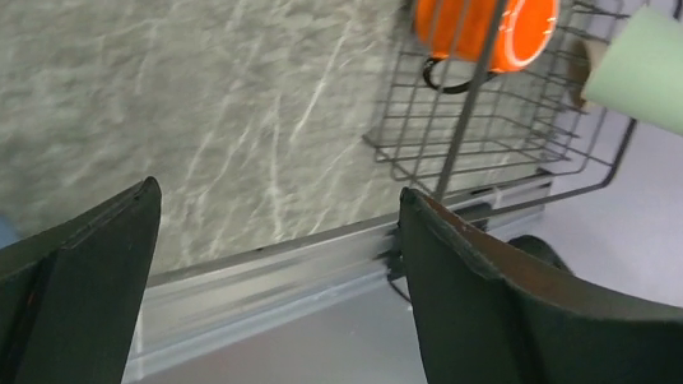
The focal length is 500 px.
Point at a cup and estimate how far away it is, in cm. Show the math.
Location: (650, 78)
Opposite edges: (643, 121), (681, 24)
Apparent span = √((681 − 643)² + (121 − 24)²) = 104 px
Real span ≈ 7.8 cm
Depth = focal length × real span / apparent span = 500 × 7.8 / 104 = 37.5 cm
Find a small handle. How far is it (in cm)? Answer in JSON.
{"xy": [432, 63], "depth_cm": 46.4}
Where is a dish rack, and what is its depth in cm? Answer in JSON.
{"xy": [520, 126], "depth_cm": 69.1}
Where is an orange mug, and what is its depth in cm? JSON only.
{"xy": [451, 24], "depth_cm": 41.5}
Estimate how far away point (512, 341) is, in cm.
7.0
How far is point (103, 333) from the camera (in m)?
0.108
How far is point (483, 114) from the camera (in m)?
0.619
